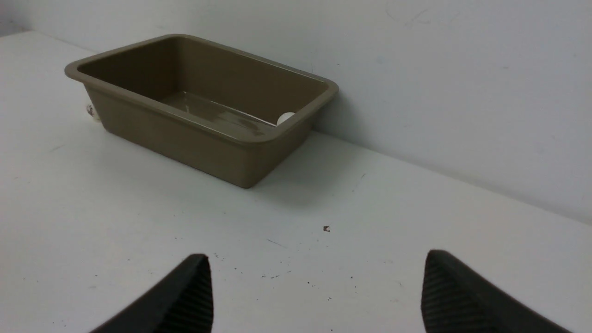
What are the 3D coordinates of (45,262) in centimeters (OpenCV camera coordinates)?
(-24.6, 8.3, 39.8)

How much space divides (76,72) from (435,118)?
47.3 centimetres

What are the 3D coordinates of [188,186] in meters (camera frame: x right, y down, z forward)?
(-0.144, 0.015, 0.520)

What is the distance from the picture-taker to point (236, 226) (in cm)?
46.8

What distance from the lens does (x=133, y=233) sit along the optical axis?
0.442m

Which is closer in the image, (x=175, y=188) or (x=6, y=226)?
(x=6, y=226)

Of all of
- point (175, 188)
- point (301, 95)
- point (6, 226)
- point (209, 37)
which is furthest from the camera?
point (209, 37)

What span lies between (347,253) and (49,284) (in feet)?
0.933

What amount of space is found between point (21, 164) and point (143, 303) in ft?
1.761

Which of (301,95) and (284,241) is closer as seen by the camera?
(284,241)

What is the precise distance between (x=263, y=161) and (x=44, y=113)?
0.372 metres

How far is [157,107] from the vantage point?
492mm

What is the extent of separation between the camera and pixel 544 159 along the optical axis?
54.8 centimetres

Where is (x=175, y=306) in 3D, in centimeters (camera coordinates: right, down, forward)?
(-2.7, 2.8, 8.9)

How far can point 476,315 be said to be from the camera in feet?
0.287

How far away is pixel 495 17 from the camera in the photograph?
1.623ft

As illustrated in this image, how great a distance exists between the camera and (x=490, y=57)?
0.517 m

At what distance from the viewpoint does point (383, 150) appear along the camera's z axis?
2.127 ft

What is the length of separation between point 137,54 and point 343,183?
1.158 ft

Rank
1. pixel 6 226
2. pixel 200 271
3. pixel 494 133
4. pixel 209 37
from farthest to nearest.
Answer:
pixel 209 37 > pixel 494 133 > pixel 6 226 > pixel 200 271

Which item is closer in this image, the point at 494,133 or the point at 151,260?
the point at 151,260

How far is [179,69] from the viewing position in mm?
691

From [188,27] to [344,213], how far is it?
1.414 ft
